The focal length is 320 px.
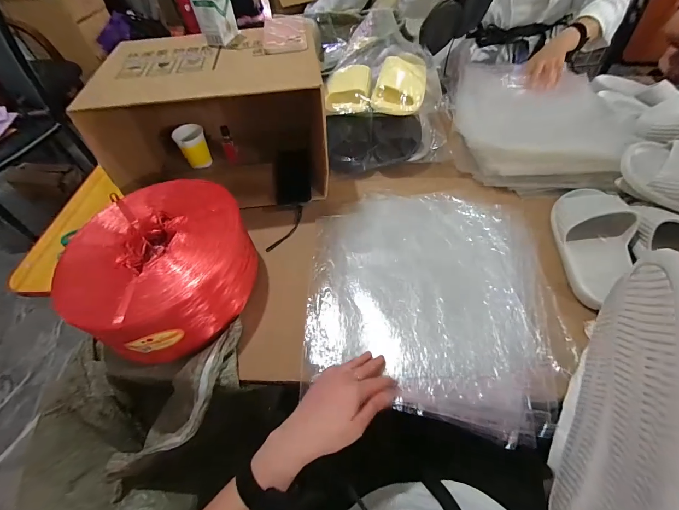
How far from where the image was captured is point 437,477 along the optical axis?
1.607 ft

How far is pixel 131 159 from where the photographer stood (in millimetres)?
656

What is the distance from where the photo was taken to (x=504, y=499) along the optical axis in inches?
18.06

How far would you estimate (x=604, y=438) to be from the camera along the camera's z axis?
0.958 feet

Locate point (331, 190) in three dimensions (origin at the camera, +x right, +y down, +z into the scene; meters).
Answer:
(-0.018, -0.147, 0.721)

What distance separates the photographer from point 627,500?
9.73 inches

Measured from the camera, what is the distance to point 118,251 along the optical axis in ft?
1.574

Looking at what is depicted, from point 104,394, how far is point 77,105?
493 mm

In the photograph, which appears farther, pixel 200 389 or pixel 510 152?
pixel 510 152

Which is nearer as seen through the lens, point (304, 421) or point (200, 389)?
point (304, 421)

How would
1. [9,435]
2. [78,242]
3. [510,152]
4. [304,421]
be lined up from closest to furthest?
[304,421], [78,242], [510,152], [9,435]

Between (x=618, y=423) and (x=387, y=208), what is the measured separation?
1.587 ft

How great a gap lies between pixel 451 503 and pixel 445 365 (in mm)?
191

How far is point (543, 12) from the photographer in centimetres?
102.0

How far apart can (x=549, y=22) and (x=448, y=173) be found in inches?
31.07

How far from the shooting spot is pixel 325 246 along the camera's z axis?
0.611 meters

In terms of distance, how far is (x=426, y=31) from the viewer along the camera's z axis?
2.747 ft

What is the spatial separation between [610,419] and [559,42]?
1029 mm

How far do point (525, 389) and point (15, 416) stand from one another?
1.570m

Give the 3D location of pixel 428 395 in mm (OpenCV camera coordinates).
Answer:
(124, 195, 442)

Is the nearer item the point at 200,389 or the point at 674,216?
the point at 200,389

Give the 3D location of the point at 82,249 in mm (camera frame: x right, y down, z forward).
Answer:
(-395, -8, 490)

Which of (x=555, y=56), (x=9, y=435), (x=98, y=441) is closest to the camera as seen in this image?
(x=98, y=441)
